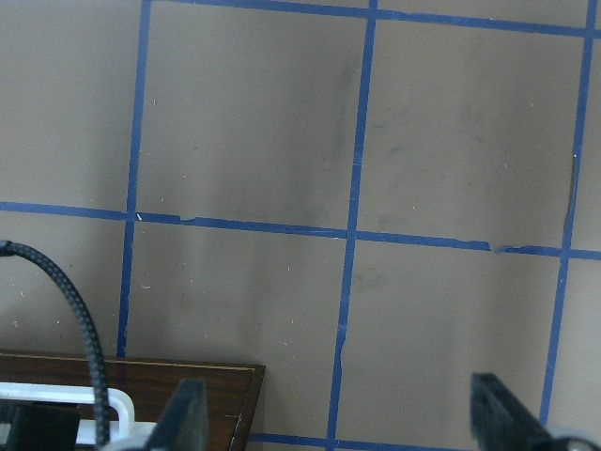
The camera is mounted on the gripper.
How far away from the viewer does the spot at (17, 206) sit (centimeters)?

About 48.0 centimeters.

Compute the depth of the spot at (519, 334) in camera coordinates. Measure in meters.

About 0.487 meters.

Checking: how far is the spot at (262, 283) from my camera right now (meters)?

About 0.484 meters.

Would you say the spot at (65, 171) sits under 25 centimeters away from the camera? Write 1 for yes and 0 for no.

0

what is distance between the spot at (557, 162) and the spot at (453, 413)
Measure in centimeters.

About 30.3 centimeters.

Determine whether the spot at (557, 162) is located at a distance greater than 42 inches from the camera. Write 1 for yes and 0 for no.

0

